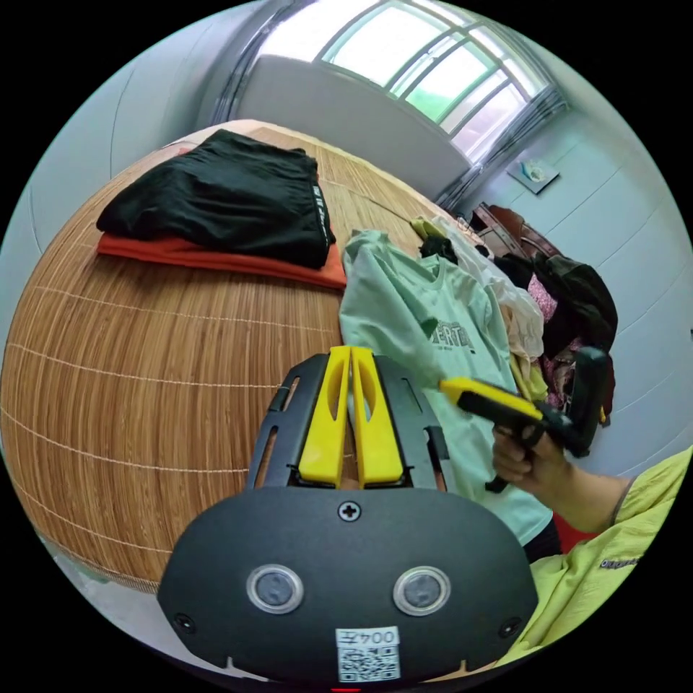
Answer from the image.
The difference in camera distance, point <255, 305> minus point <268, 447>, is 11.5 centimetres.
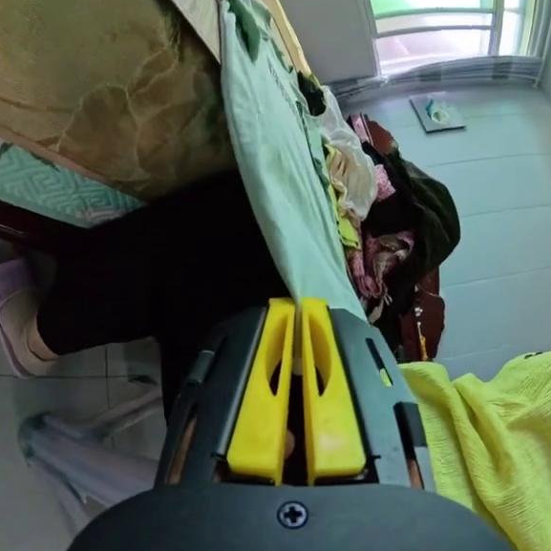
The difference in camera distance, point <455, 351> minus point <376, 289>, is 67.9 centimetres.
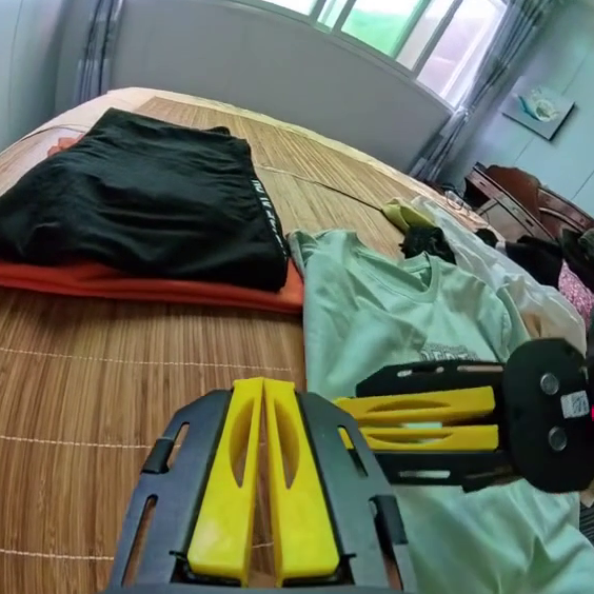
The difference in camera distance, point <342, 266> minus point <67, 508>, is 28.0 centimetres.
